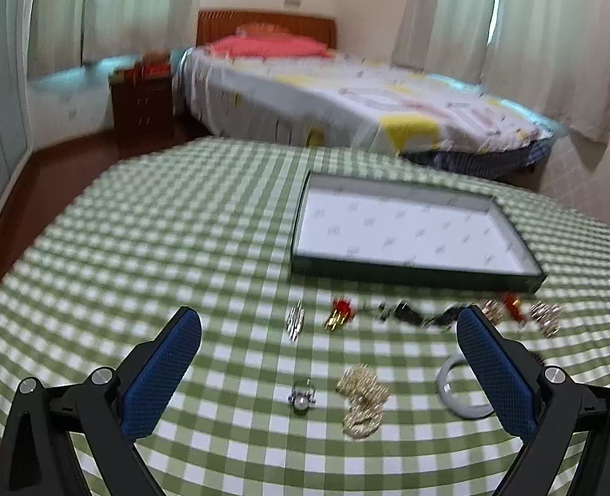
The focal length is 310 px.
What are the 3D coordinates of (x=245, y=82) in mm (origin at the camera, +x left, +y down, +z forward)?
(264, -688, 1158)

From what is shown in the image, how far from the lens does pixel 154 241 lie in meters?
0.37

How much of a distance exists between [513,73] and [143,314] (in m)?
2.02

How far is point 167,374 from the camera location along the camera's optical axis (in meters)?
0.09

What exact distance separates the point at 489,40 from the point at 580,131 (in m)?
0.82

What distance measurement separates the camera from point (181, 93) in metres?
2.04

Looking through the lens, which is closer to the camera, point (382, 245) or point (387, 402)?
point (387, 402)

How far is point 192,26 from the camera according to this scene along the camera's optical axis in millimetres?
1776

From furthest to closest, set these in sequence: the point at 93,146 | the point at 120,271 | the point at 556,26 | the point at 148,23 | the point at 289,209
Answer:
1. the point at 93,146
2. the point at 148,23
3. the point at 556,26
4. the point at 289,209
5. the point at 120,271

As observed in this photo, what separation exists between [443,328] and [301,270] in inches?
6.44

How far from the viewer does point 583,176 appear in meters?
1.21

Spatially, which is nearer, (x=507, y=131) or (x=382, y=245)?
(x=382, y=245)

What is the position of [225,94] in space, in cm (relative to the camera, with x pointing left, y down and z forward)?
(39.3, -72.1, 132.3)

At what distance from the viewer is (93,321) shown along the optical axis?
0.855 ft

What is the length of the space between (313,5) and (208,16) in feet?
3.45

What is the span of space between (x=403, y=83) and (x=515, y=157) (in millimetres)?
660

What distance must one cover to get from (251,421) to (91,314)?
7.87 inches

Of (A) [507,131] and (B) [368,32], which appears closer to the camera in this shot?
(A) [507,131]

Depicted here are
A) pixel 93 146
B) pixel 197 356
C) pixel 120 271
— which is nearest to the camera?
pixel 197 356

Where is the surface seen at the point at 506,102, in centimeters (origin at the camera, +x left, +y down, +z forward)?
(-122.2, -87.0, 144.6)

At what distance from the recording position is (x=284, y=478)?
177 mm

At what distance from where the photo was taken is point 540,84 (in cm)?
117.1

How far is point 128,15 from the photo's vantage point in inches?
58.29
